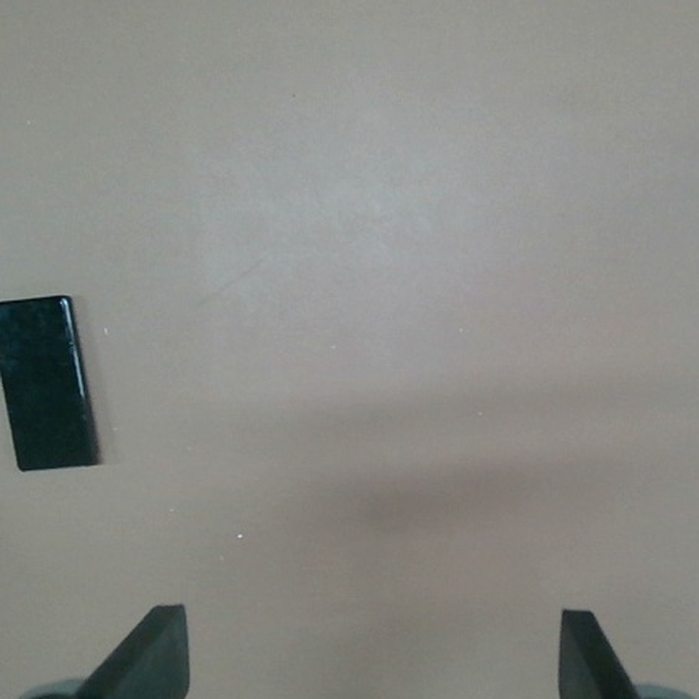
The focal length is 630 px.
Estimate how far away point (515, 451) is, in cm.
60.3
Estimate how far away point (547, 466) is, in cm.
60.6
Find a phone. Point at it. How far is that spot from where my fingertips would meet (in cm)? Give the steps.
Where the fingertips would meet: at (380, 624), depth ≈ 16.4 cm
Phone: at (43, 382), depth ≈ 57.4 cm
Forward = object depth − fingertip depth = 57.4 − 16.4 = 41.0 cm
Right of the fingertips ≈ -33.6 cm
Down from the fingertips ≈ -7.0 cm
Total distance = √(forward² + right² + down²) = √(41.0² + (-33.6)² + (-7.0)²) = 53.5 cm
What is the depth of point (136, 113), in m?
0.543
